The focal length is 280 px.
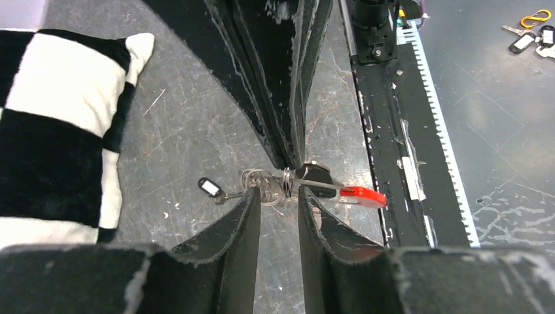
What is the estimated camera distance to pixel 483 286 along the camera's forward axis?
3.1cm

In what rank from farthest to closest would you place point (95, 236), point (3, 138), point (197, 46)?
point (95, 236) → point (3, 138) → point (197, 46)

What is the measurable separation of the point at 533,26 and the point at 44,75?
81.1 centimetres

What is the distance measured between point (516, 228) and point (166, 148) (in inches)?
22.67

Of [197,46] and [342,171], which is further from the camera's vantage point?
[342,171]

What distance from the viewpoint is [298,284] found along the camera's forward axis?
1.378ft

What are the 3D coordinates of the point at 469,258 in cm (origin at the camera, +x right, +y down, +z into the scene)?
(2.2, 1.2, 3.3)

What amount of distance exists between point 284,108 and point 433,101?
0.463 metres

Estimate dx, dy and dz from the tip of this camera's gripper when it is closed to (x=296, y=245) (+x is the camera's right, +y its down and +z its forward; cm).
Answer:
(2.5, 11.7, 28.9)

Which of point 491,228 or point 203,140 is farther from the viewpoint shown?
point 203,140

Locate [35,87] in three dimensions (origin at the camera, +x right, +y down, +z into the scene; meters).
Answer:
(-0.366, -0.104, 0.416)

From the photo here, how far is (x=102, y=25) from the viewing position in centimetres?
65.8

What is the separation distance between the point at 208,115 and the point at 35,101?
256 mm

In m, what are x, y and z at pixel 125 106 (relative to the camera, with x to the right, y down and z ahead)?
(-0.310, -0.101, 0.557)

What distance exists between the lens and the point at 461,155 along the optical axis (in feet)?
1.451

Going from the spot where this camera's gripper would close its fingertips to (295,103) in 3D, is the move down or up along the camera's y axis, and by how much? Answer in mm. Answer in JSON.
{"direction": "up", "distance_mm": 39}

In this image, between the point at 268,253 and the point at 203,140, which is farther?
the point at 203,140

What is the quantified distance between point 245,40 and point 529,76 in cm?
58.3

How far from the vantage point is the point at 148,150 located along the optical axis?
1.740 ft

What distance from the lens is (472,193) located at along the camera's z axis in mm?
422

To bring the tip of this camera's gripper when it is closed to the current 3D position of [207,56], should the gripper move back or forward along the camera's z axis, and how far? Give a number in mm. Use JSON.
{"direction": "back", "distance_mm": 65}

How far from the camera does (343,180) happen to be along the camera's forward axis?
1.507 ft

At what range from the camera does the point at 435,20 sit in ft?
1.736

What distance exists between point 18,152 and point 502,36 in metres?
0.787

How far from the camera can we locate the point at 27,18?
2.225 feet

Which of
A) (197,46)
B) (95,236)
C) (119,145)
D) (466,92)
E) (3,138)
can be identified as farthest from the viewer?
(119,145)

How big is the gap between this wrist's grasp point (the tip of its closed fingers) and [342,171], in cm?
33.2
